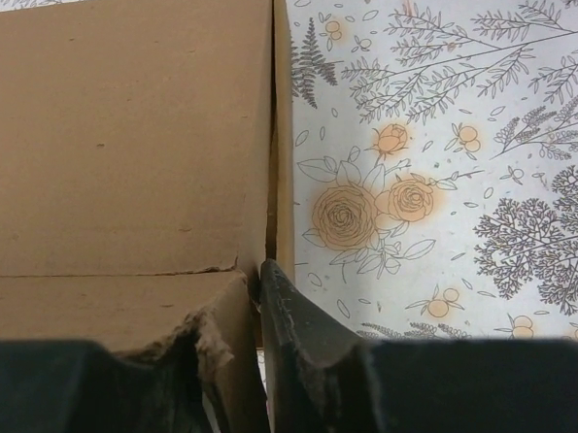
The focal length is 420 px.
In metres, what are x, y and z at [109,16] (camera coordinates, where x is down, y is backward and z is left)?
(-0.105, -0.210, 0.094)

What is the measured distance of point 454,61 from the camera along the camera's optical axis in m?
0.269

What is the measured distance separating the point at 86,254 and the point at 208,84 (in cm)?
8.7

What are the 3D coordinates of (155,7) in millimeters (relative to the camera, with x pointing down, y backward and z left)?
(-108, -210, 69)

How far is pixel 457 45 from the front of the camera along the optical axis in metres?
0.270

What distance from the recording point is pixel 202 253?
0.135 m

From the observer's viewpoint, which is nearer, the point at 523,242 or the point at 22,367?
the point at 22,367

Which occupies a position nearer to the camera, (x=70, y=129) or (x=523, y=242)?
(x=70, y=129)

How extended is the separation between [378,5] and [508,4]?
0.077m

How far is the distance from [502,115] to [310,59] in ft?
0.400

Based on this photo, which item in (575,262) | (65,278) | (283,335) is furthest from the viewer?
(575,262)

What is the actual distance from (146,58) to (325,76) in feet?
0.413

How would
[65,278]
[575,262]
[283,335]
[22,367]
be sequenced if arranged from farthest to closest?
1. [575,262]
2. [65,278]
3. [283,335]
4. [22,367]

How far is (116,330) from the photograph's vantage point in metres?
0.083

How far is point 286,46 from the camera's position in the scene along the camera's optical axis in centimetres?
22.9

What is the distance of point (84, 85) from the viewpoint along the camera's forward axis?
183 mm

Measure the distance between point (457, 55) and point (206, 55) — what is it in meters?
0.165

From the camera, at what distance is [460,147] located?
0.266 metres

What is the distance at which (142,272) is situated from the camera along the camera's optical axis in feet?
0.437

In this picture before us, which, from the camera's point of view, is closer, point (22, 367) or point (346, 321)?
point (22, 367)

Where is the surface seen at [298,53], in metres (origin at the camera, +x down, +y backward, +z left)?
(-0.107, -0.278, -0.006)

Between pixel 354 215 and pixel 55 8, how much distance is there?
0.209 meters

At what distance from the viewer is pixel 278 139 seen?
0.197 m
